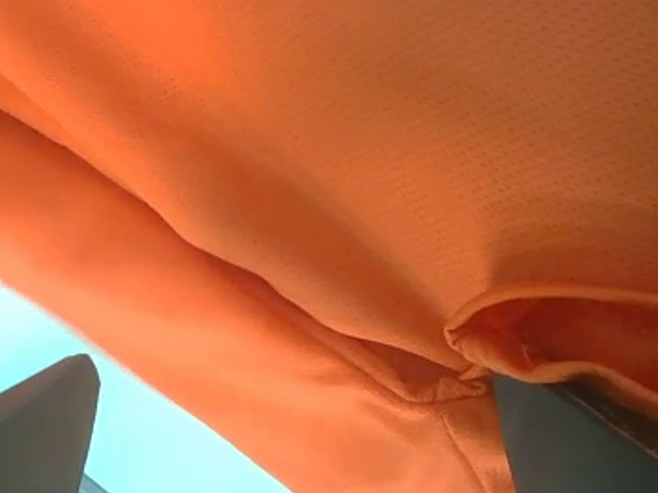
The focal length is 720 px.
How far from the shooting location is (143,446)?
0.357 meters

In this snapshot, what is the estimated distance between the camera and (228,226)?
0.160 m

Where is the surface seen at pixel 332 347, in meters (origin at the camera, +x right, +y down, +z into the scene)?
(0.001, 0.023, 0.167)

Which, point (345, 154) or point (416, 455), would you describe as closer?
point (345, 154)

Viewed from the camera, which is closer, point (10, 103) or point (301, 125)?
point (301, 125)

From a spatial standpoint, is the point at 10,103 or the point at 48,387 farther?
the point at 10,103

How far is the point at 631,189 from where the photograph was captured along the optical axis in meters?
0.112

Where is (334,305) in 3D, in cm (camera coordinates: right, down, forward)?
(0.1, 1.2, 15.4)

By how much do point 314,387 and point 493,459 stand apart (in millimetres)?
46

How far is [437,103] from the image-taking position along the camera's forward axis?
4.79 inches

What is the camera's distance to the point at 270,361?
0.584ft

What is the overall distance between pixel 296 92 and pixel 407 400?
0.235 feet

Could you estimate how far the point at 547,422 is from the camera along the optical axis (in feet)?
0.396

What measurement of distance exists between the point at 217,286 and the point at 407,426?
0.196ft

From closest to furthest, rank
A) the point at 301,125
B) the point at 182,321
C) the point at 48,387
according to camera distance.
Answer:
1. the point at 48,387
2. the point at 301,125
3. the point at 182,321

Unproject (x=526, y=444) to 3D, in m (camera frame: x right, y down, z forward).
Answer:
(0.037, 0.037, 0.132)

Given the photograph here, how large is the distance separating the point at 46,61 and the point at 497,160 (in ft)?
0.375

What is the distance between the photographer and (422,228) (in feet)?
0.445

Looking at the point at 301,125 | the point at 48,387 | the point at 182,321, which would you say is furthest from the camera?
the point at 182,321

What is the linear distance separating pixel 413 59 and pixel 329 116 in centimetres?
2.3

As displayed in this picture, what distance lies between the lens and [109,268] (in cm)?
19.6

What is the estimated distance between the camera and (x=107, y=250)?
195 mm
